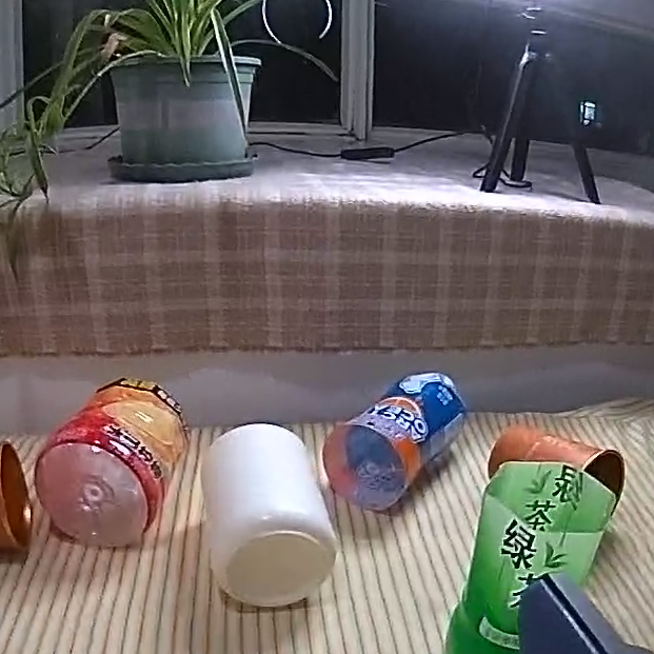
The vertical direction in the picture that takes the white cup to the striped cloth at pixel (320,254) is up.
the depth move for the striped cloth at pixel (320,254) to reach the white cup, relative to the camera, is closer
